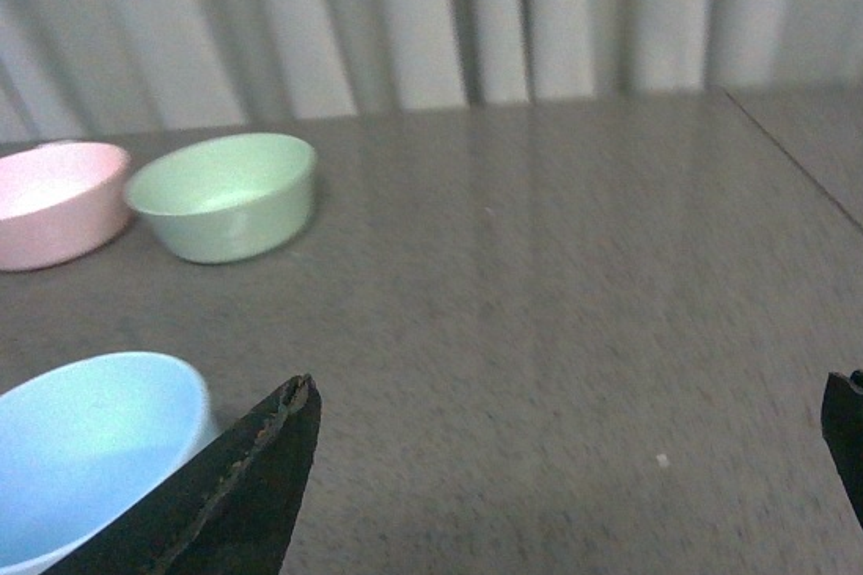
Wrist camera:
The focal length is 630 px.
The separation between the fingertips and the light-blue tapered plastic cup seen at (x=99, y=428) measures 19.5 centimeters.
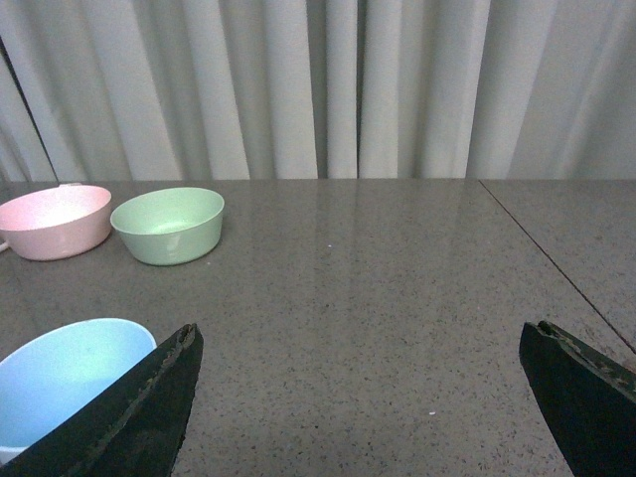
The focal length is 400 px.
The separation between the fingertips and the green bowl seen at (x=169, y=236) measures 31.6 centimeters.
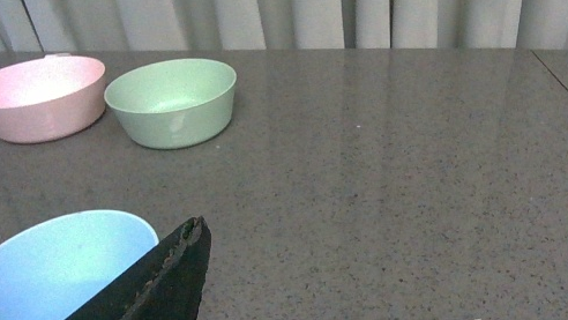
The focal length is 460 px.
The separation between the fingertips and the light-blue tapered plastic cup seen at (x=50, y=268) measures 19.5 centimeters.
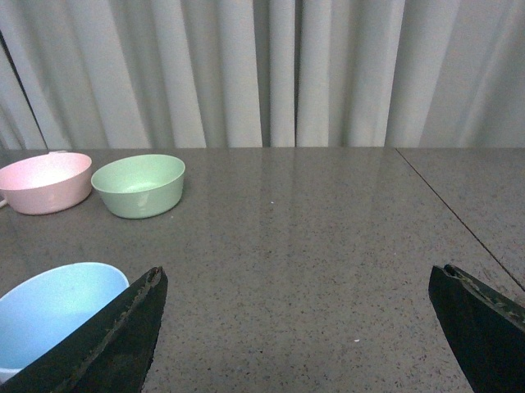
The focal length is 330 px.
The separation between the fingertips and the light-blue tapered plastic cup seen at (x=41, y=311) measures 19.6 centimeters.
